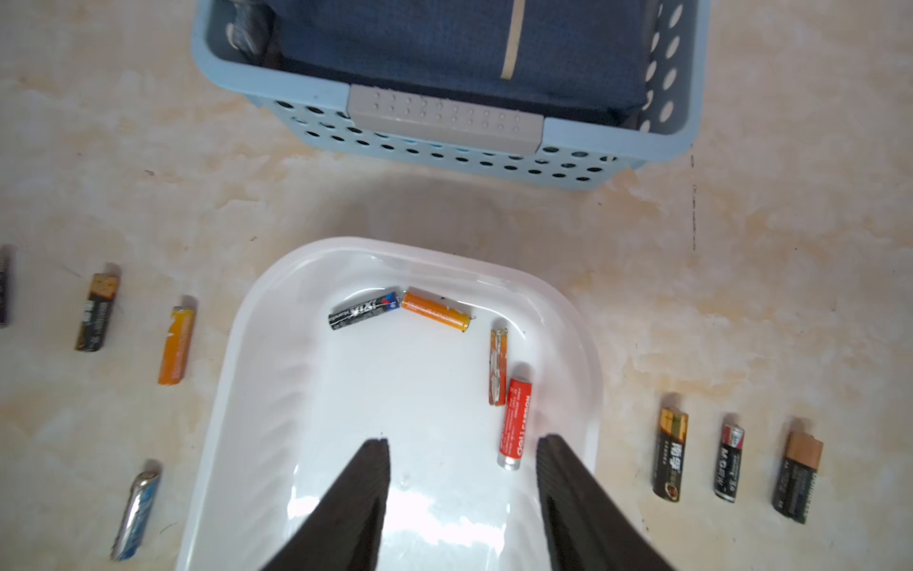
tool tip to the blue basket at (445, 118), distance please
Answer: 0.120m
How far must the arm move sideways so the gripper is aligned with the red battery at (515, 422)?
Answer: Right 0.032m
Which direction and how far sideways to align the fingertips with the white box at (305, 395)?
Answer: Left 0.095m
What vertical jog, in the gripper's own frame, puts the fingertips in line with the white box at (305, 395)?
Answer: Down 0.057m
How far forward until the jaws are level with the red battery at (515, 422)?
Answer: 0.074m
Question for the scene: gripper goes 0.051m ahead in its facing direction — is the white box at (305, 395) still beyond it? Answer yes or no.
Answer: Yes
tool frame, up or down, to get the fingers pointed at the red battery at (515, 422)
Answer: Down
